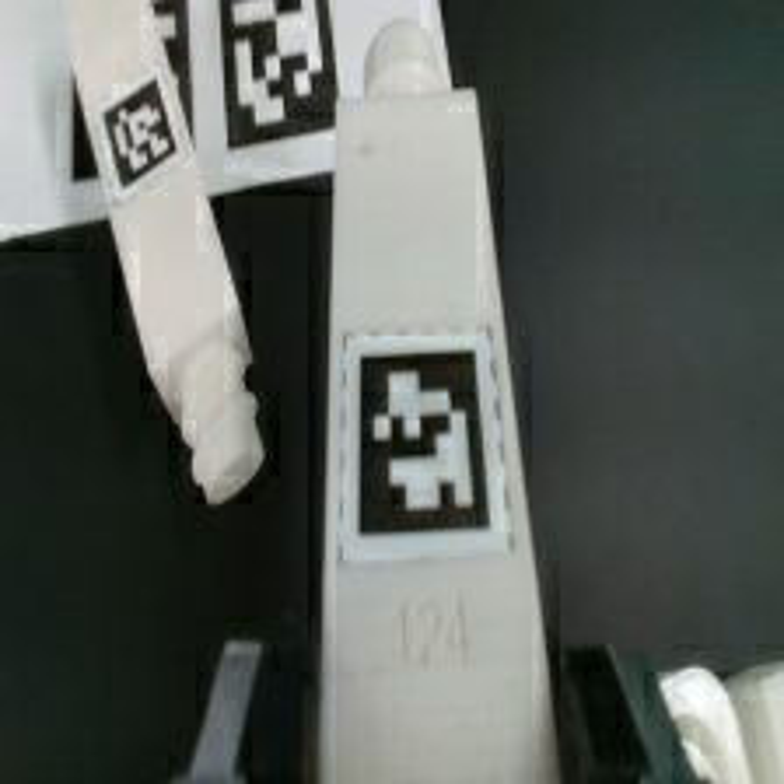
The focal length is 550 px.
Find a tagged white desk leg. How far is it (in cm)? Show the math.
Position in the image: (183, 299)
Opposite edges: (119, 257), (214, 232)
Size in the image = sqrt((214 - 119)^2 + (257 - 232)^2) = 98 px
Physical size ≈ 3.2 cm
Distance from the camera = focal length * physical size / size in the image = 550 * 3.2 / 98 = 18.0 cm
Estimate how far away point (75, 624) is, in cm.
18.8
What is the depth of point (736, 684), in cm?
19.4
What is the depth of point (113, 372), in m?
0.21
